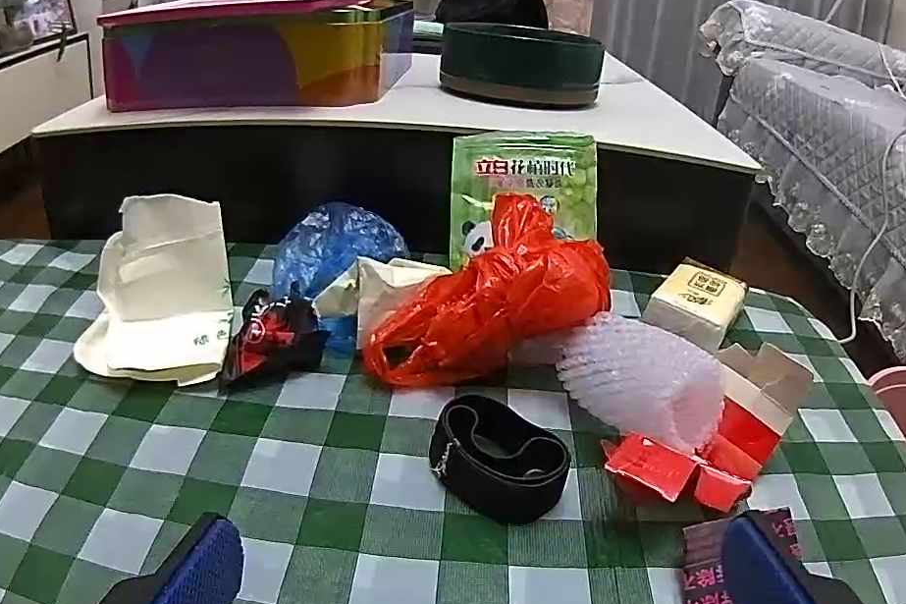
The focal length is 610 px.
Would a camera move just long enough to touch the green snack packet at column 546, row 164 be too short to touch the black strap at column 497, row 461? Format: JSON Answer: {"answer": "no"}
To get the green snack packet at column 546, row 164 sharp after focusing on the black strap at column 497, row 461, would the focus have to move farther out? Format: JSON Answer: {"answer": "yes"}
